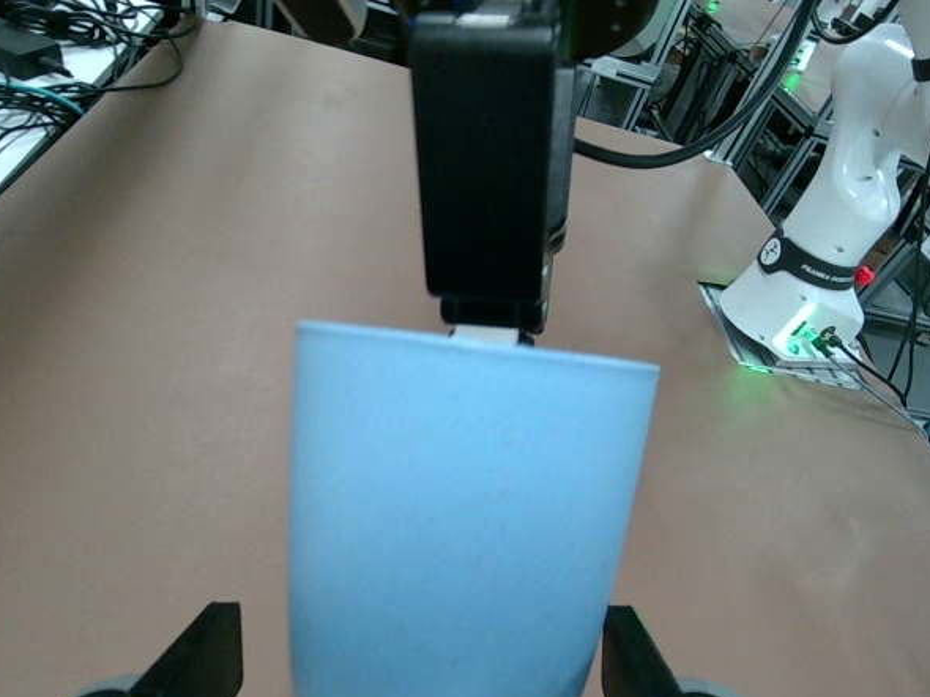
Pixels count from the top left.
Your fingertips get to the cup at (467, 536) if you move the hand 0.4 inches to the right, 1.3 inches up and 1.2 inches back.
